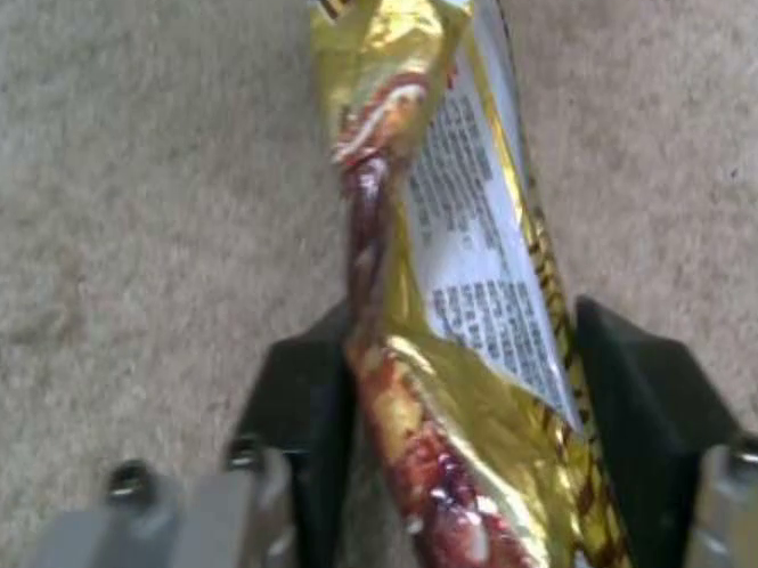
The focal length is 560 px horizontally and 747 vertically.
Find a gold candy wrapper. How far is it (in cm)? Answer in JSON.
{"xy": [463, 358], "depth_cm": 10.4}
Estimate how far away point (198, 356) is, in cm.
12.8
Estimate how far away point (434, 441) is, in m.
0.097
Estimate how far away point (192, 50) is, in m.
0.156
